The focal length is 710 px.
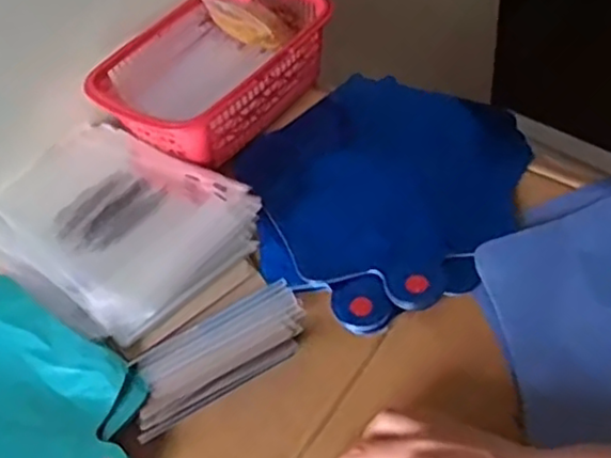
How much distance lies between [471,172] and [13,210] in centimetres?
39.2

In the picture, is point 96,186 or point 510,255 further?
point 96,186

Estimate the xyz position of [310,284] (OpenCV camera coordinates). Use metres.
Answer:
(0.004, 0.041, 0.534)

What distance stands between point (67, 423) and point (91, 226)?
162 mm

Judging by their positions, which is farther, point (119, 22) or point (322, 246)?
point (119, 22)

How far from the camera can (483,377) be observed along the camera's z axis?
0.479 metres

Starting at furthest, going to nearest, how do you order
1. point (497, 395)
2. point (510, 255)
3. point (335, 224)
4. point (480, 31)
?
point (480, 31), point (335, 224), point (510, 255), point (497, 395)

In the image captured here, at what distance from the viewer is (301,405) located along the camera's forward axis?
1.612 feet

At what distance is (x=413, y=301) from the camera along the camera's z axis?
0.510 m

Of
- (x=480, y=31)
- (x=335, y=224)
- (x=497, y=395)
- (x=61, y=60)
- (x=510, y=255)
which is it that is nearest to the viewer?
(x=497, y=395)

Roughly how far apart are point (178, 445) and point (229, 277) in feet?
0.431

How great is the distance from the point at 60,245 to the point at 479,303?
0.328 meters

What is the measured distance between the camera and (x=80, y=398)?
1.619 ft

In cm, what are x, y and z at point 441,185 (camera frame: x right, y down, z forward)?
(11.2, -3.6, 58.4)

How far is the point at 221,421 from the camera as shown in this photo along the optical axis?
0.487 meters

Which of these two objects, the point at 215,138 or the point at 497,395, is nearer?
the point at 497,395

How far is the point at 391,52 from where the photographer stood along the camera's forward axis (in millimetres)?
1649

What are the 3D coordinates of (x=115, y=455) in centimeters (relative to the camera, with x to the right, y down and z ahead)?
(-12.1, 14.4, 46.0)

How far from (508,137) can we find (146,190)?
12.27 inches

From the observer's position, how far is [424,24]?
1.582 metres

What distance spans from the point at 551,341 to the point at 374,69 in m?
1.284

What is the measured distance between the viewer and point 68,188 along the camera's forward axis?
62.5 centimetres

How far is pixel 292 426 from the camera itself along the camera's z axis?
1.583 feet
